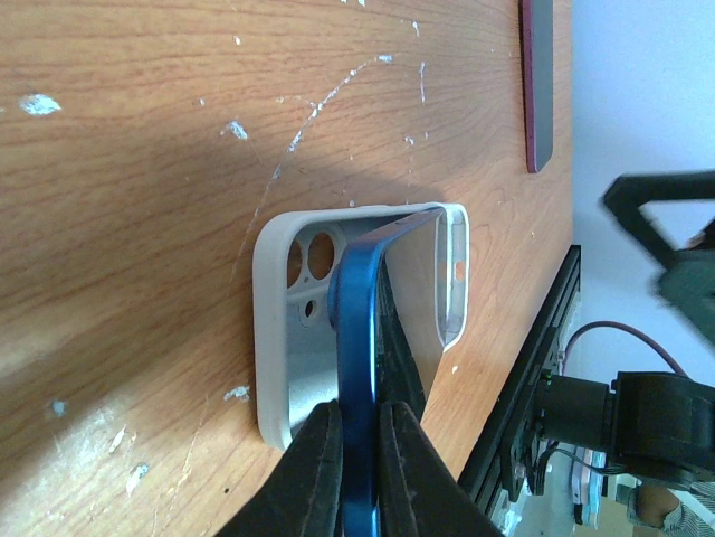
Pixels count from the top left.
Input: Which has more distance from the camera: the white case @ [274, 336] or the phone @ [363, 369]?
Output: white case
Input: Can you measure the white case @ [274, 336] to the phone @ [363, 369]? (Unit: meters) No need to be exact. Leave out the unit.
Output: 0.05
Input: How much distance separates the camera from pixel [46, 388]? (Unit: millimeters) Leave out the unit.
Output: 87
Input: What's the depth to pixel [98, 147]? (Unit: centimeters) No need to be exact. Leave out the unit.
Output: 9
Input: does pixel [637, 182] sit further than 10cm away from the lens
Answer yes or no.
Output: Yes
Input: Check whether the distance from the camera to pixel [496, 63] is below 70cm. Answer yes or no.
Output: Yes
